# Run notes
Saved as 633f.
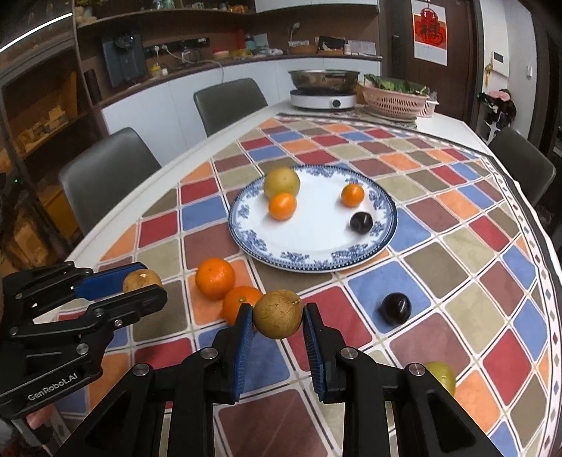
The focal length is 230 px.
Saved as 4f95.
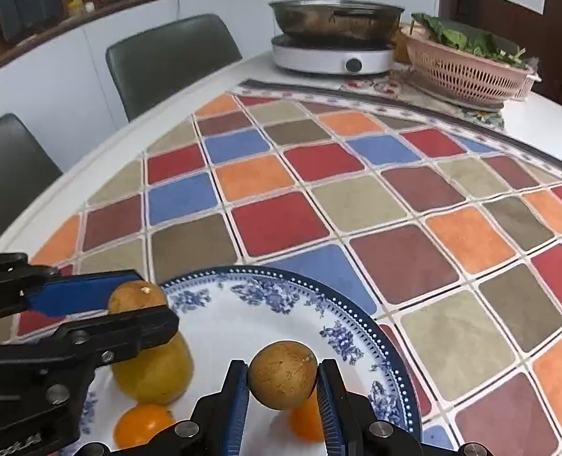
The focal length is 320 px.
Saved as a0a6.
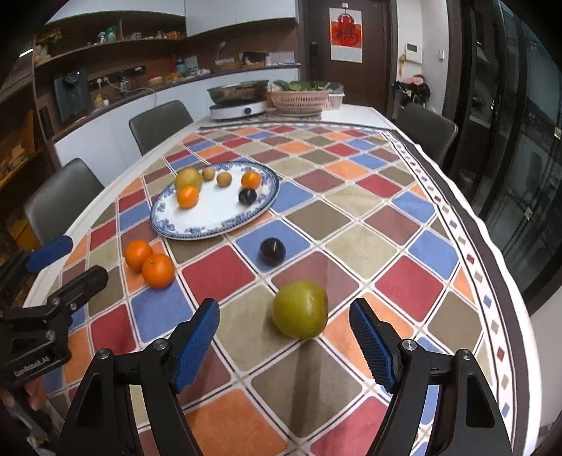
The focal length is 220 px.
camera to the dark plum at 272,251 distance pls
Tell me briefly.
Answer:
0.224 meters, roughly.
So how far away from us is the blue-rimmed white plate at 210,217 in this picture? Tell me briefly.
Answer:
0.299 meters, roughly.
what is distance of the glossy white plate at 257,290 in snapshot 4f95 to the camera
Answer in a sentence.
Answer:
That's 0.208 meters.
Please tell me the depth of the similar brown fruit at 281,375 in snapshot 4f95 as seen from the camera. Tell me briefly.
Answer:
Close to 0.101 meters.
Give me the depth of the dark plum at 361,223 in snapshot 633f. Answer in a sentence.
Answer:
Its depth is about 0.250 meters.
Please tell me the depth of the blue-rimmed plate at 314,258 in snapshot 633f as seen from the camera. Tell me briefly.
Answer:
Around 0.233 meters.
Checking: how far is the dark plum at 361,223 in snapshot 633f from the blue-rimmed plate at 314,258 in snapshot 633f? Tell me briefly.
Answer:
Roughly 0.071 meters.
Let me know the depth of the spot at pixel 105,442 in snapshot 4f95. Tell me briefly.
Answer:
0.139 meters or so.
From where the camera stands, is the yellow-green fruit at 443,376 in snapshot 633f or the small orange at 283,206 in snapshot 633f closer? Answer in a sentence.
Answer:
I'd say the yellow-green fruit.
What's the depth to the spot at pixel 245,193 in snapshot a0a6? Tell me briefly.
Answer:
Close to 0.299 meters.
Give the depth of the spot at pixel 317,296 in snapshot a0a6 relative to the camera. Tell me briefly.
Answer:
0.158 meters, roughly.
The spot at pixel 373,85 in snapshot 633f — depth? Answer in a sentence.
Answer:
I'd say 0.685 meters.
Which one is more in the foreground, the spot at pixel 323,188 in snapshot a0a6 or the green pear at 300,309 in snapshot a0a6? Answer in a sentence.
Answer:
The green pear at 300,309 in snapshot a0a6 is the nearer one.
